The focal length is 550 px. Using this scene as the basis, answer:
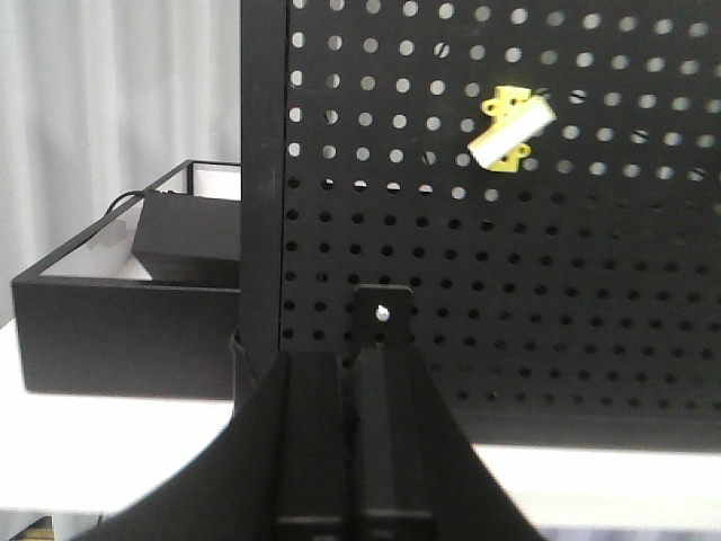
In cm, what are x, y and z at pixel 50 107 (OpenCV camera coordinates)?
(-50.3, -23.4, 94.0)

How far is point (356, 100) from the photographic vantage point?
0.825 ft

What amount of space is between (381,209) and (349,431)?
0.19m

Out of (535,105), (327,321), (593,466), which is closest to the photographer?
(535,105)

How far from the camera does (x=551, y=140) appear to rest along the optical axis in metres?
0.26

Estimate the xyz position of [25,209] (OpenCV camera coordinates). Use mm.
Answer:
(-554, -64, 956)

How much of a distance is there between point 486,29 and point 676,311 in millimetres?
174

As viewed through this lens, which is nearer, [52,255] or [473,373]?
[473,373]

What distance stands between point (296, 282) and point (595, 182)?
152 millimetres

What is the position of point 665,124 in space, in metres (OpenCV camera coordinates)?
(0.146, -0.056, 0.257)

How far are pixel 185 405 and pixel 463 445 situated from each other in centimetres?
28.3

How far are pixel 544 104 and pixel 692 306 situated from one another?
140 mm

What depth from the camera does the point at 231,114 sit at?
36.83 inches

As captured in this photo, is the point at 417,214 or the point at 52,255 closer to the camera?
the point at 417,214

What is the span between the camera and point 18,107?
91.3 cm

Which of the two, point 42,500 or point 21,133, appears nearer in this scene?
point 42,500

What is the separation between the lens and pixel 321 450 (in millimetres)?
79

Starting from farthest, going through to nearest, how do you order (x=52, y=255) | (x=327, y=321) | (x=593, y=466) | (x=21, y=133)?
(x=21, y=133) → (x=52, y=255) → (x=593, y=466) → (x=327, y=321)

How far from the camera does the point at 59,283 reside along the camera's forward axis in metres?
0.31

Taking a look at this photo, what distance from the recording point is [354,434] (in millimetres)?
83

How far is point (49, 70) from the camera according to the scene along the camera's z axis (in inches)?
36.41

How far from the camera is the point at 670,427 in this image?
12.24 inches

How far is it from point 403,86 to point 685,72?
0.13 meters
